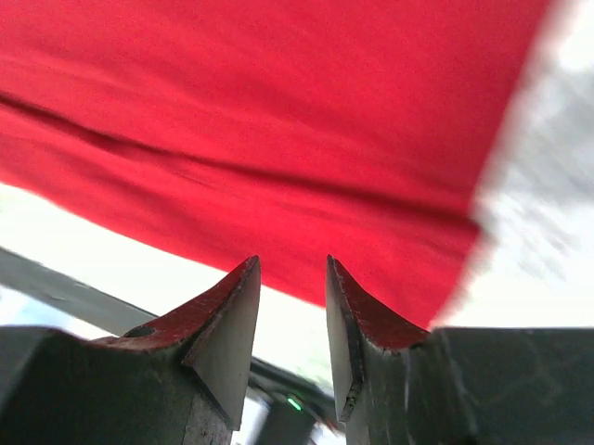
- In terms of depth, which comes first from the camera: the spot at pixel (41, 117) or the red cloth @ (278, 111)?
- the red cloth @ (278, 111)
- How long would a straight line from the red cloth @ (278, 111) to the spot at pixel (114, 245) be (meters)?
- approximately 0.250 meters
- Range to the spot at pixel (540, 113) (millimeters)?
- approximately 133 millimeters
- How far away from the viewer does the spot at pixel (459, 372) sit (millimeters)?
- approximately 32 millimeters
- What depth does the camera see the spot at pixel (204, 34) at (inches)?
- approximately 6.4 inches
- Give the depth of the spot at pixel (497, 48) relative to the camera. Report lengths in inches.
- approximately 4.9 inches
